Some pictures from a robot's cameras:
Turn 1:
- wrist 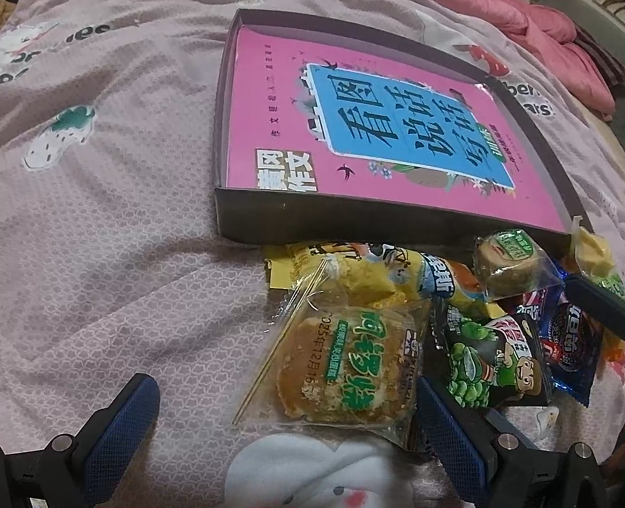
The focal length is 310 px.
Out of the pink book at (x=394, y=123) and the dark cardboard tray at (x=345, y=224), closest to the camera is the dark cardboard tray.
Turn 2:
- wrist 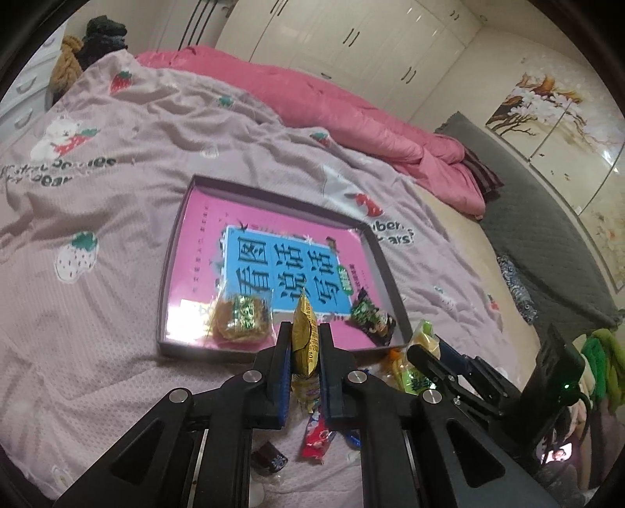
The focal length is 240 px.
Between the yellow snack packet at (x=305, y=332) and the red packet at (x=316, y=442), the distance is 5.7 inches.
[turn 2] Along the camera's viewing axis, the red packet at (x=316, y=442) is 6.7 inches out.
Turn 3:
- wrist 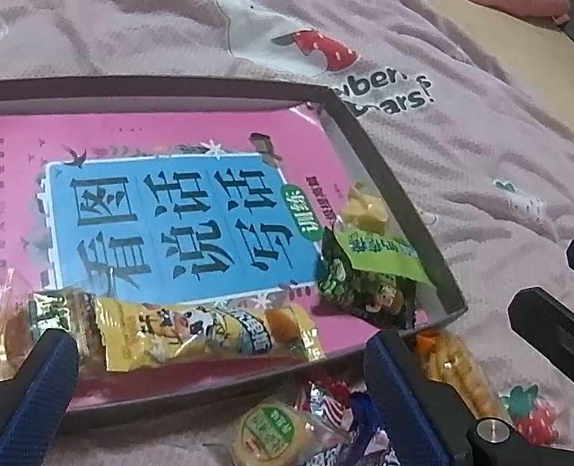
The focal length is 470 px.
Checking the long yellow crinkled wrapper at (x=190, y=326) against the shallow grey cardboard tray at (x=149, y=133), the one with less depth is the long yellow crinkled wrapper.
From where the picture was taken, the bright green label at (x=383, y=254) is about 11.6 inches away.
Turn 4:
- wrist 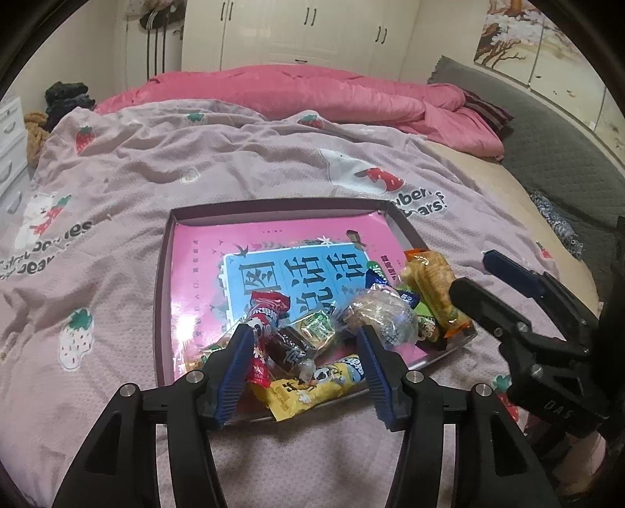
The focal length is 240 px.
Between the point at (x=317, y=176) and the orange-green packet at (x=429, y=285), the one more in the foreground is the orange-green packet at (x=429, y=285).
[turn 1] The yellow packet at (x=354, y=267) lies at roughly 4.7 inches from the camera.
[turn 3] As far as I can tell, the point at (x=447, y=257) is 13.8 inches from the camera.
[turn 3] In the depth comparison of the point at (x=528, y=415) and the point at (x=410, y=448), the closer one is the point at (x=410, y=448).
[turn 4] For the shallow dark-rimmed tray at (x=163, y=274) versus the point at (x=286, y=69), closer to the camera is the shallow dark-rimmed tray at (x=163, y=274).
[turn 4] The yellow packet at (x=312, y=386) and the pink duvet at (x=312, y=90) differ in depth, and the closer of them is the yellow packet.
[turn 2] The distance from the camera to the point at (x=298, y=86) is 25.9 inches.
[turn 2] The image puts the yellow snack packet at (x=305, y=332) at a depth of 3.9 inches.
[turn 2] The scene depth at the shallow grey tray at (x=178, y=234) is 9.4 inches.
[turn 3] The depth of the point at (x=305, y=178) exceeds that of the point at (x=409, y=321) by 2.6 inches.
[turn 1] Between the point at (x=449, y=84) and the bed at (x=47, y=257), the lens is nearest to the bed at (x=47, y=257).
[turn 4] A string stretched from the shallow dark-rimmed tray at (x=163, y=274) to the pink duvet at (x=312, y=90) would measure 26.0 inches.
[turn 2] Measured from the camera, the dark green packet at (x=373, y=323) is 11.4 inches away.
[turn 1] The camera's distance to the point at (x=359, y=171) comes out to 6.7 inches.
